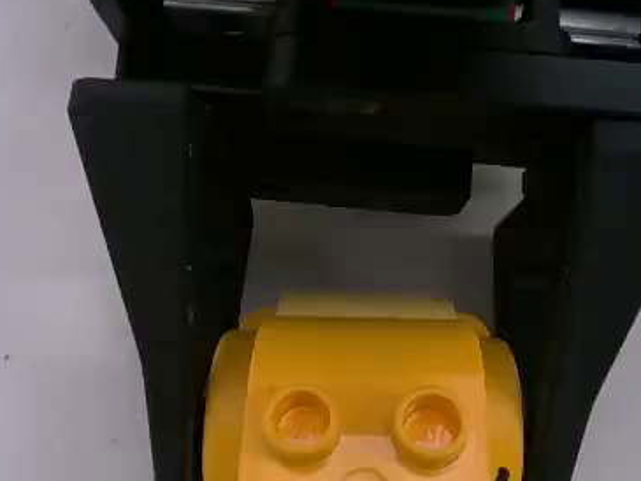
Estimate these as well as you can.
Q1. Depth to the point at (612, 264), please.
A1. 0.10 metres

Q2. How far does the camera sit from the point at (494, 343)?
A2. 0.11 metres

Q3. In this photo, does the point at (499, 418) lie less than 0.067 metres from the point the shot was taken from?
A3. no

